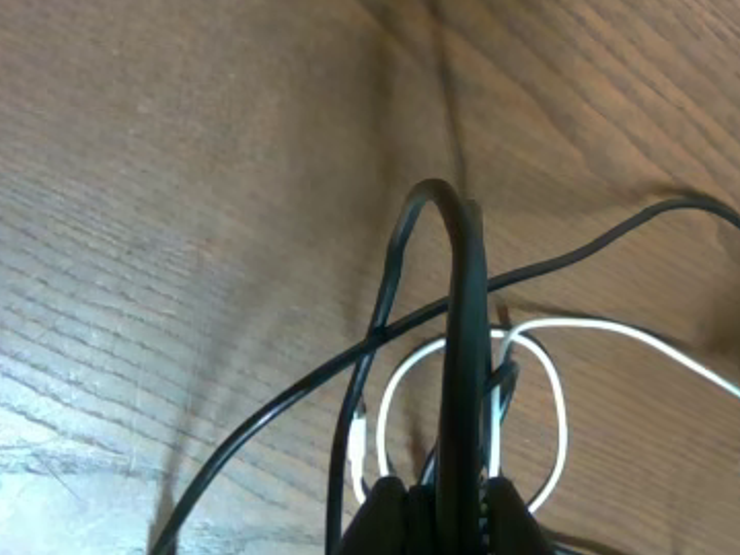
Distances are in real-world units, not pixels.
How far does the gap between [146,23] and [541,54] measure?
0.153m

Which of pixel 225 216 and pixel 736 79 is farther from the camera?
pixel 736 79

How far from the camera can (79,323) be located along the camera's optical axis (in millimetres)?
248

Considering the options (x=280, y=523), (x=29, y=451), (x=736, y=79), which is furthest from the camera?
(x=736, y=79)

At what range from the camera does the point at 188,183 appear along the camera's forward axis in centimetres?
25.0

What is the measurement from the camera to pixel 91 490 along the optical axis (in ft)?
0.835

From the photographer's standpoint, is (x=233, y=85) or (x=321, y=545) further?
(x=321, y=545)

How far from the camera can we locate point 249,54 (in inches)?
9.86

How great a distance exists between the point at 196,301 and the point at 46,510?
0.091 m

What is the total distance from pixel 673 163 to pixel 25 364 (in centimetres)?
27.5

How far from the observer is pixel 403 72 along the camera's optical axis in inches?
10.37

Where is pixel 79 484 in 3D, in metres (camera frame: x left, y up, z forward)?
(0.104, -0.075, 0.253)

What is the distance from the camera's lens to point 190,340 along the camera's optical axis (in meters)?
0.256

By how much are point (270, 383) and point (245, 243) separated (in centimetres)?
5.5

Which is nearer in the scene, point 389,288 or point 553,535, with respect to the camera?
point 389,288

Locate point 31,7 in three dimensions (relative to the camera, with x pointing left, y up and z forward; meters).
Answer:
(0.111, 0.090, 0.234)

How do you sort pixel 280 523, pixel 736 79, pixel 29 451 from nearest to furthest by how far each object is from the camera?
pixel 29 451 < pixel 280 523 < pixel 736 79

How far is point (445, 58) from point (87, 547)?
9.05 inches

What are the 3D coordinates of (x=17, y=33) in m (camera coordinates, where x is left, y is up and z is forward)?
(0.116, 0.081, 0.234)

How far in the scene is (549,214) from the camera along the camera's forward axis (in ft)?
0.928

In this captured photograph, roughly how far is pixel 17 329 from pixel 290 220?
0.100m

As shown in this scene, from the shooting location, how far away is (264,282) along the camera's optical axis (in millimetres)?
260

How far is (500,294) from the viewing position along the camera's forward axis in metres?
0.282
